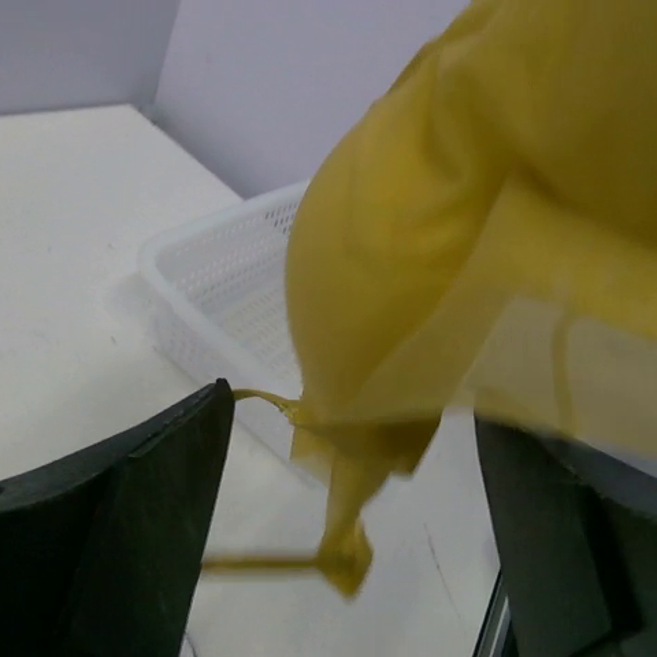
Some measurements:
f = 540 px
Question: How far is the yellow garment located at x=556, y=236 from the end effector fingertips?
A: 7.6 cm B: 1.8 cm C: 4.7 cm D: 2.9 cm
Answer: A

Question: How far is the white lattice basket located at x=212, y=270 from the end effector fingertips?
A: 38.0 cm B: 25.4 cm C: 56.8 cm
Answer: A

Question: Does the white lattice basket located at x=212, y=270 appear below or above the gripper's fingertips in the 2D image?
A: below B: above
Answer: B

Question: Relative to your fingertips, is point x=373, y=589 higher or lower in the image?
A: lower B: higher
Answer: A

